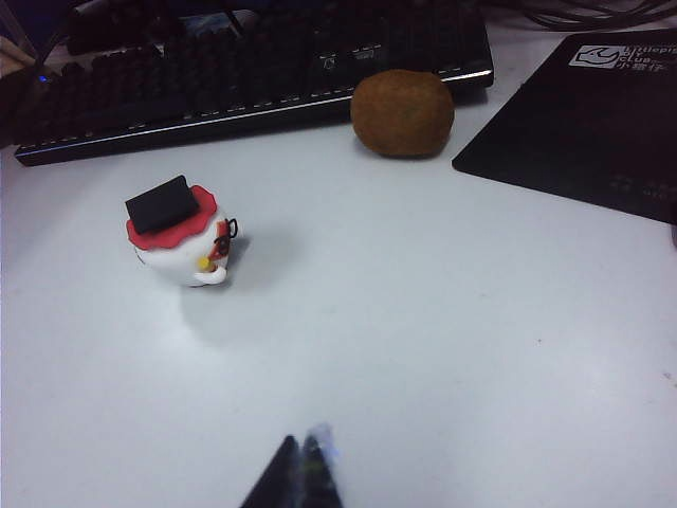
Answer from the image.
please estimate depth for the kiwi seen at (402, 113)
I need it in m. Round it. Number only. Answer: 0.31
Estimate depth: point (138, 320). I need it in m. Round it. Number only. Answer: 0.28
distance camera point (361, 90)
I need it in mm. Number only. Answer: 330
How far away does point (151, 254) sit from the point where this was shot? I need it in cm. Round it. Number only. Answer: 26
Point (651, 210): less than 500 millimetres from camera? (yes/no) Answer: Yes.
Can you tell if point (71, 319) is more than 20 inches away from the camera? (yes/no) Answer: No.
